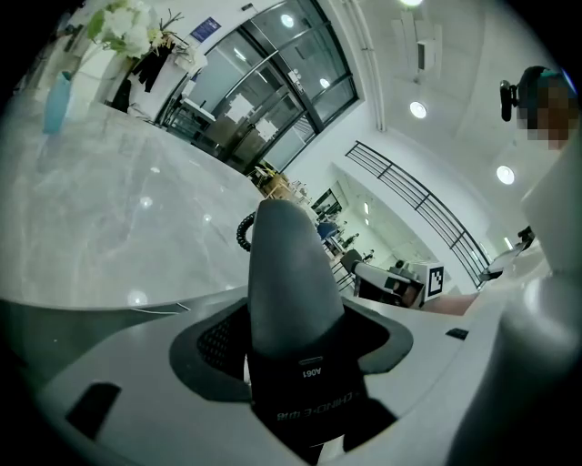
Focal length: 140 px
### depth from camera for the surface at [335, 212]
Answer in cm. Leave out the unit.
637.0

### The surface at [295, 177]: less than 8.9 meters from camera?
Yes

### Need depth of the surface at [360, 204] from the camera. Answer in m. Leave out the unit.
5.731

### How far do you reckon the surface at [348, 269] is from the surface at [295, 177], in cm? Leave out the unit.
329.7

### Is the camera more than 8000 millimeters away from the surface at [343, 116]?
No

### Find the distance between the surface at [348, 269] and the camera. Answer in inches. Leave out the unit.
100.9

